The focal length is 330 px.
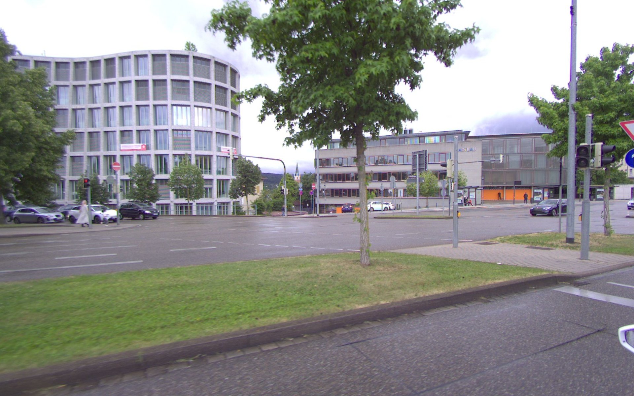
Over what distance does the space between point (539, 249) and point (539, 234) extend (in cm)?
395

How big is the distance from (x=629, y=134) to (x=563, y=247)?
3.76 metres

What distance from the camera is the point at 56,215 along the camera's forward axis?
93.1 feet

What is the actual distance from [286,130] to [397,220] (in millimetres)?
14955

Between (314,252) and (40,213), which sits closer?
(314,252)

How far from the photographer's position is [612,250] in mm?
9207

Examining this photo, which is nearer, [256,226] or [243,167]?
[256,226]

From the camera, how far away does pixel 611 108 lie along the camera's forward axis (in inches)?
455

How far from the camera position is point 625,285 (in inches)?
220

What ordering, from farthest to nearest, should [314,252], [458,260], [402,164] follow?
[402,164] → [314,252] → [458,260]

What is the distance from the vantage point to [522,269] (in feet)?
20.8

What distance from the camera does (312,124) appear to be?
689 cm

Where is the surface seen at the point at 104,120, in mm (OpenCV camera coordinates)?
(-33491, -12034, 50753)

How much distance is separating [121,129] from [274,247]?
5079 centimetres

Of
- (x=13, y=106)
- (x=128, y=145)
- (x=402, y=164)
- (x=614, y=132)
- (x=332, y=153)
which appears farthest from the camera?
(x=332, y=153)

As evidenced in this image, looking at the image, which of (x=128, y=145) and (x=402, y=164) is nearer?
(x=128, y=145)

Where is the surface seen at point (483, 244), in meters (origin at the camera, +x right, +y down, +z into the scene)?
(5.21, 1.35, 10.34)

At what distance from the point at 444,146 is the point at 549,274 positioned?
59706 millimetres

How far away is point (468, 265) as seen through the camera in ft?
22.7

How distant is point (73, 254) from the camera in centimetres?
906

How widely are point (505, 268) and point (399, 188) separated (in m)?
54.7

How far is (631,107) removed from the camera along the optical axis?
10602 mm

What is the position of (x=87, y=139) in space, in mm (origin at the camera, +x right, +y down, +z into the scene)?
(-36323, -9122, 50771)
